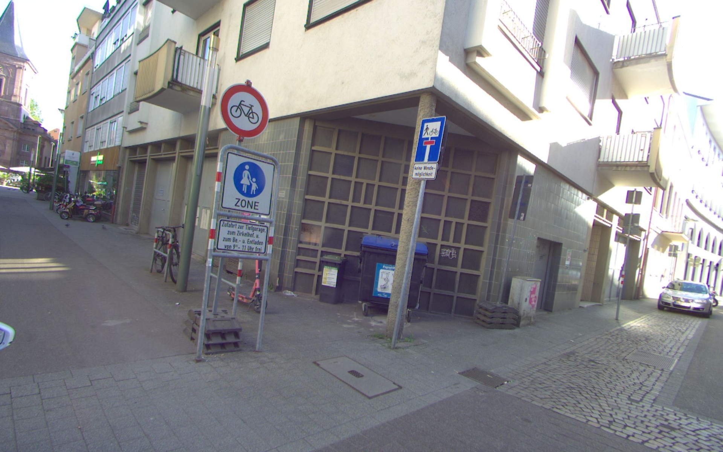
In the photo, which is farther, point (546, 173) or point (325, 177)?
point (546, 173)

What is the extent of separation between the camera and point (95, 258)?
896 cm

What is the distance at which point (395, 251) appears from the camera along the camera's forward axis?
6.82m

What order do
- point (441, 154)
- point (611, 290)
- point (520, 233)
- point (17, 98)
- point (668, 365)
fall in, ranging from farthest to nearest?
point (17, 98), point (611, 290), point (520, 233), point (668, 365), point (441, 154)

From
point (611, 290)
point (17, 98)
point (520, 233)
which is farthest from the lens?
point (17, 98)

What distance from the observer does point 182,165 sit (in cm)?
1311

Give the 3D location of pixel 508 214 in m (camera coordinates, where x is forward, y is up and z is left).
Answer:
(7.85, 0.43, -3.06)

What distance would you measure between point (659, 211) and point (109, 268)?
26.6 metres

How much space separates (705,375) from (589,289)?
914 centimetres

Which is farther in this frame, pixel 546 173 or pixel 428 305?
pixel 546 173

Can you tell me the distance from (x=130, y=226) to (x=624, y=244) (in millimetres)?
24323

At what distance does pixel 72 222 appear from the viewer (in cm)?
1724

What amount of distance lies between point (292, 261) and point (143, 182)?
11212mm

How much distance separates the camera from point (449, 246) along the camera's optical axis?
7906 millimetres

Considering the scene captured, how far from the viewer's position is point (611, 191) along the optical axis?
518 inches

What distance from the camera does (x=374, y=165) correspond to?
792 cm

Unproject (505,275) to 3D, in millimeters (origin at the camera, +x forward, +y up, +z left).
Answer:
(7522, -771, -2873)

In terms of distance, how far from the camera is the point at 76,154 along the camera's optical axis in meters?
26.4

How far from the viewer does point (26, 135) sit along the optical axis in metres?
67.2

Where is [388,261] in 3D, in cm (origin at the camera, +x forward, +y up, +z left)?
(678, -45, -45)

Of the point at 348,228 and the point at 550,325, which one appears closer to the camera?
the point at 348,228

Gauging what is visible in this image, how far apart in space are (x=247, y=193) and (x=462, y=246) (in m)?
5.15

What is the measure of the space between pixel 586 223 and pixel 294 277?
944 centimetres
